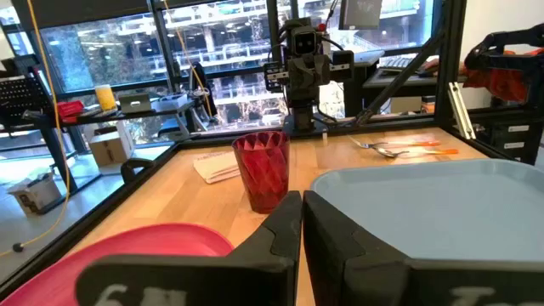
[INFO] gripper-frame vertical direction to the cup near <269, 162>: down
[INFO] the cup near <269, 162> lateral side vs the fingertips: left
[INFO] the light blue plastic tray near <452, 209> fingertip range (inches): 15.4
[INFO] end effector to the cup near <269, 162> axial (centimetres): 30.1
